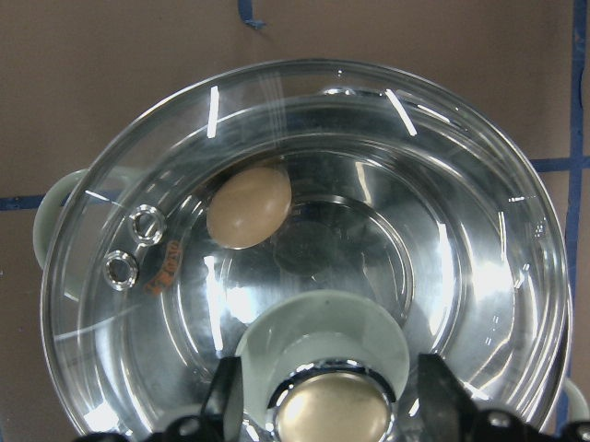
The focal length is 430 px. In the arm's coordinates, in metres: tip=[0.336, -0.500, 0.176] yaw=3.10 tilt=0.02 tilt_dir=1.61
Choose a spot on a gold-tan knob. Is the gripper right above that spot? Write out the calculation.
Gold-tan knob: at (334, 416)
Spot straight below the gripper: (329, 378)
Error right in the picture ≈ 0.000 m
Error up in the picture ≈ -0.004 m
Picture right, in the arm's axes = (cos(yaw), sin(yaw)) = (cos(3.10), sin(3.10)) = (-0.999, 0.042)
Picture up, in the arm's axes = (-sin(yaw), cos(yaw)) = (-0.042, -0.999)
Move = error right × picture right + error up × picture up = 0.000 × (-0.999, 0.042) + (-0.004) × (-0.042, -0.999) = (0.000, 0.004) m
New position = tip + move = (0.336, -0.500) + (0.000, 0.004) = (0.336, -0.496) m
Length of the move = √(0.000² + 0.004²) = 0.004 m
Lined up (within 0.02 m)? 0.004 < 0.02, so yes
